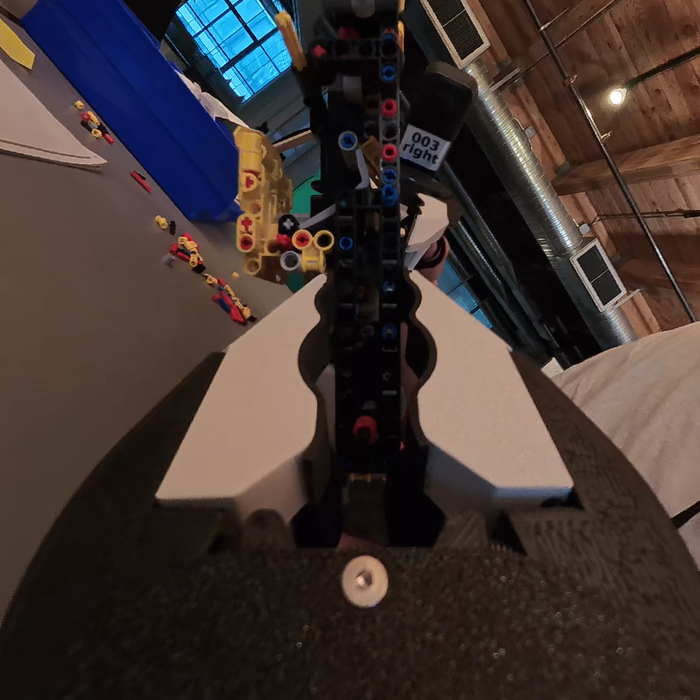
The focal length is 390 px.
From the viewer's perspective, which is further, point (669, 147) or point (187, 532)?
point (669, 147)

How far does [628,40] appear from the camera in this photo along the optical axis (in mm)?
2485

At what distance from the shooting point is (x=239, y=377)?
0.293 ft

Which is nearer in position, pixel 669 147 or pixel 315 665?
pixel 315 665

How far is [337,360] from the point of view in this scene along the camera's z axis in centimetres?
13.8

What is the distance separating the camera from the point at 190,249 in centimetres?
40.3

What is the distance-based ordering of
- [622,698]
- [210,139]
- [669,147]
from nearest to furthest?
[622,698] < [210,139] < [669,147]

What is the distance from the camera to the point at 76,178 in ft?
0.97

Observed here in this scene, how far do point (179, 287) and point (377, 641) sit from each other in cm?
33.2

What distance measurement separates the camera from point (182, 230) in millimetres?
434

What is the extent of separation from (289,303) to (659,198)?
14.672ft

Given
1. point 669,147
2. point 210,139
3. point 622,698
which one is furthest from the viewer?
point 669,147

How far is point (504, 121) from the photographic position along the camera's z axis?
3.23m

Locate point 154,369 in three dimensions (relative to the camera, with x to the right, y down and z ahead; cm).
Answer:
(-11.0, 0.9, 23.1)

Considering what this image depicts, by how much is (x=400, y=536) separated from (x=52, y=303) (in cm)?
19.0

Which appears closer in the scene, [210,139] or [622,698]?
[622,698]

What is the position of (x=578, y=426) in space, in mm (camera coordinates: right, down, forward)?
(44, 14, 75)

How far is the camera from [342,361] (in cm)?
13.9

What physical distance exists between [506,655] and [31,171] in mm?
333

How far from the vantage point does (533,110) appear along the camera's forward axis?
12.275ft

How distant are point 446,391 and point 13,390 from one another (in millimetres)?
156

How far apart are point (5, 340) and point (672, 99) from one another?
389.6 centimetres

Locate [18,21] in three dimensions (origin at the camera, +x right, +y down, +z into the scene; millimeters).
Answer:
(-368, -368, 419)
